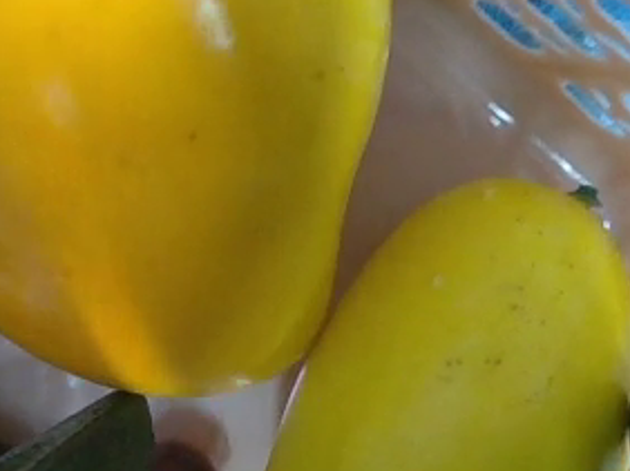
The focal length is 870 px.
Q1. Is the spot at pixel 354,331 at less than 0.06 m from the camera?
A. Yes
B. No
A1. B

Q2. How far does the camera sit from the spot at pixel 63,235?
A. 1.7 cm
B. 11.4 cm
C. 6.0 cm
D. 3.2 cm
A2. B

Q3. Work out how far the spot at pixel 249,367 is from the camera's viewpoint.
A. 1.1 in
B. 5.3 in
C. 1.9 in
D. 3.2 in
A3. B

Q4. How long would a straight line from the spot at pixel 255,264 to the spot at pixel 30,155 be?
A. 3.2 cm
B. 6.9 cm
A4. A

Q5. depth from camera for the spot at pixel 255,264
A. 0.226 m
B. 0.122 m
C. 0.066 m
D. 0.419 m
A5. B

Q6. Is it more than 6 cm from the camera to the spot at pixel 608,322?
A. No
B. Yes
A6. B

